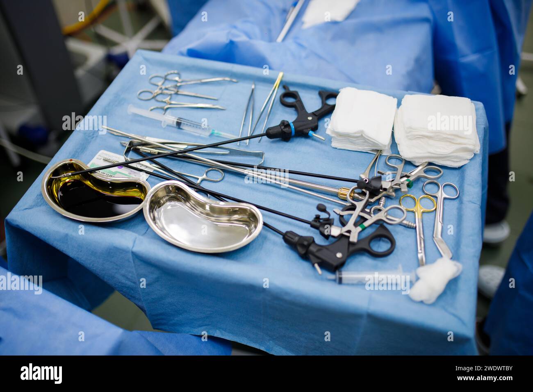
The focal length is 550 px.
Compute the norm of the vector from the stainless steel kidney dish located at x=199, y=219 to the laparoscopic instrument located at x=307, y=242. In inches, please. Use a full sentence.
A straight line from the stainless steel kidney dish located at x=199, y=219 to the laparoscopic instrument located at x=307, y=242 would be 6.7 in long.
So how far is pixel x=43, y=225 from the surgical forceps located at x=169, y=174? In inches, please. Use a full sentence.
The segment joining pixel x=43, y=225 and the surgical forceps located at x=169, y=174 has a length of 7.8 in.
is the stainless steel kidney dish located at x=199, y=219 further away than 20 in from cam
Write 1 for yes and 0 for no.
1
